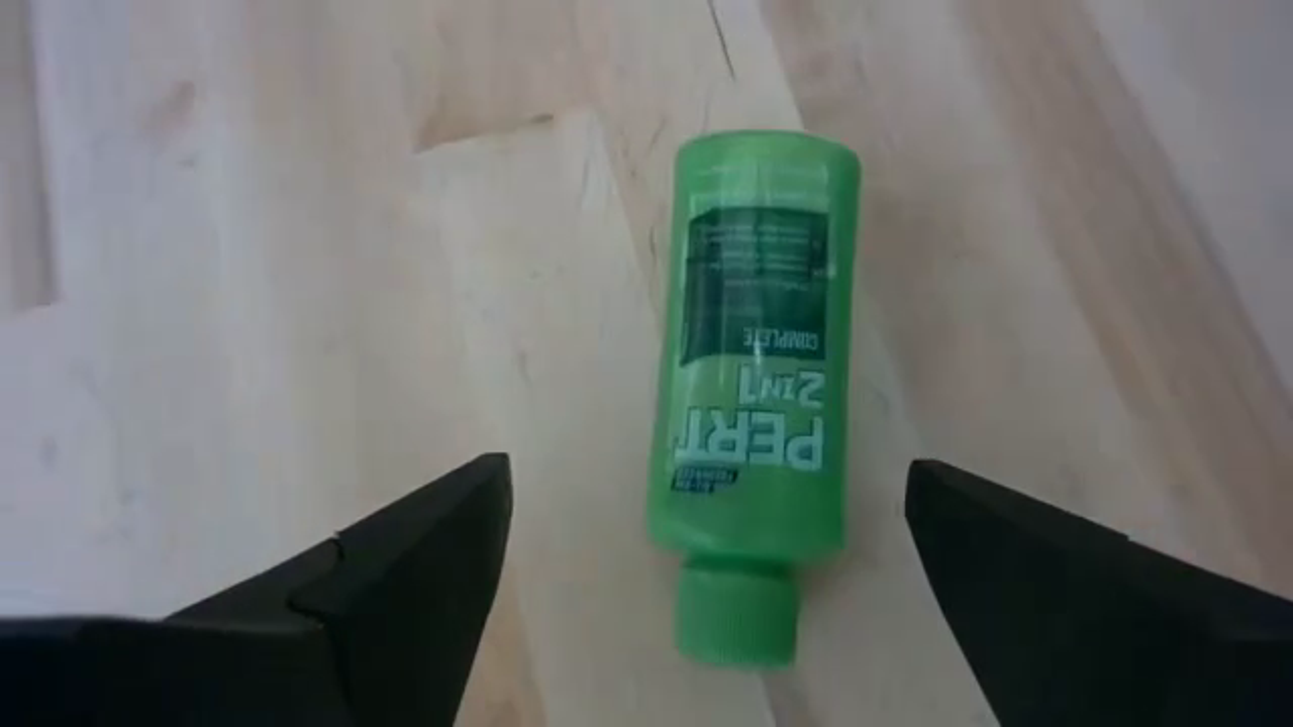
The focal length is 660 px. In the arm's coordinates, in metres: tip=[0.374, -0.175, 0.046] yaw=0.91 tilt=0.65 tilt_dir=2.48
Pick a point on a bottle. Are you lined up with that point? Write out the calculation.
Bottle: pixel (752, 412)
Where the gripper would land if it went straight down: (712, 484)
Error right in the picture ≈ 0.007 m
Error up in the picture ≈ 0.012 m
Picture right, in the arm's axes = (cos(yaw), sin(yaw)) = (cos(0.91), sin(0.91)) = (0.614, 0.790)
Picture up, in the arm's axes = (-sin(yaw), cos(yaw)) = (-0.790, 0.614)
Move = error right × picture right + error up × picture up = 0.007 × (0.614, 0.790) + 0.012 × (-0.790, 0.614) = (-0.005, 0.013) m
Goal = tip + move = (0.374, -0.175) + (-0.005, 0.013) = (0.369, -0.162) m
Length of the move = √((-0.005)² + 0.013²) = 0.014 m
Lined up (within 0.02 m)? 0.014 < 0.02, so yes
